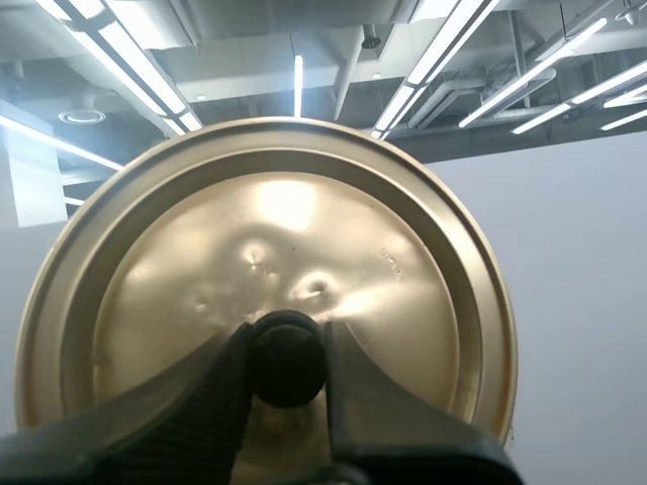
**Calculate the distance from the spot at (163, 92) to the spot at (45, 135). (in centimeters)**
154.1 centimeters

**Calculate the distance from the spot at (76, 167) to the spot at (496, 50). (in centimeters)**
438.1 centimeters

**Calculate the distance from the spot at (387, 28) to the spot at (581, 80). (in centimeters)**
293.9 centimeters

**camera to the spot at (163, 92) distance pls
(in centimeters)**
264.7 centimeters

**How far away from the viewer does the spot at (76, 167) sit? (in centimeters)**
418.1 centimeters

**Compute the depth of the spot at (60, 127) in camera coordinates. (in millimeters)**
3748 millimeters

